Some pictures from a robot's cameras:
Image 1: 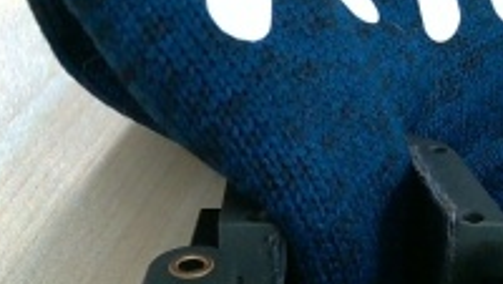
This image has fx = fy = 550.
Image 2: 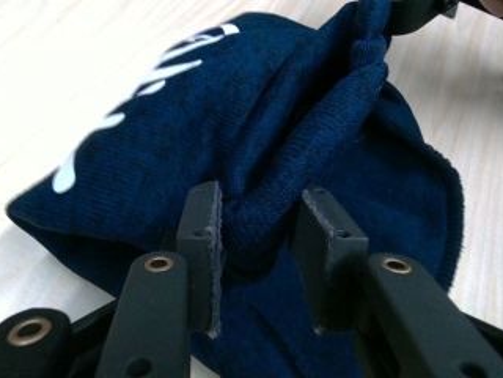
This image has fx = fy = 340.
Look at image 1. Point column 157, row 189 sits 137 millimeters from the camera.
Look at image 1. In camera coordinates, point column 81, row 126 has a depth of 137 millimeters.
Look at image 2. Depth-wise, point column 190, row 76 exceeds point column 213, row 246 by 58 millimeters.
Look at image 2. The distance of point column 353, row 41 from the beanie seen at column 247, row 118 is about 58 millimeters.
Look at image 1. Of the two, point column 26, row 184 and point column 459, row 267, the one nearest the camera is point column 459, row 267.
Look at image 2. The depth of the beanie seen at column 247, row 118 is 127 millimeters.
